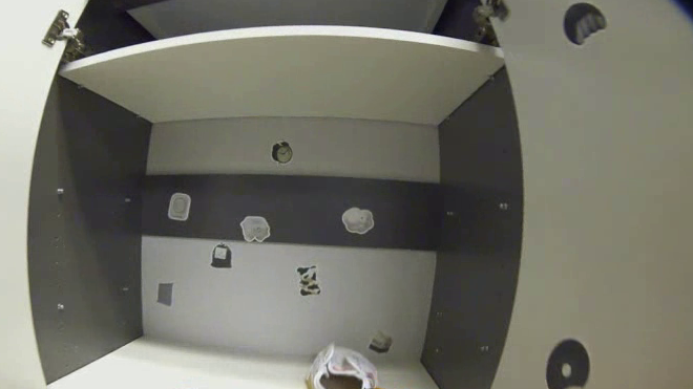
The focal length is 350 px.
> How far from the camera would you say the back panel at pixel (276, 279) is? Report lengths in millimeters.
508 millimeters
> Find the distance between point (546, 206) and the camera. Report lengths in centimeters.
23.4 centimeters
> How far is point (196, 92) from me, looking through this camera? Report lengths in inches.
16.1 inches
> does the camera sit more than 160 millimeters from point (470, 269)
yes
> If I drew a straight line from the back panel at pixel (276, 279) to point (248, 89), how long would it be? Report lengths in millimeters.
328 millimeters
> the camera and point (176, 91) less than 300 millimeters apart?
no
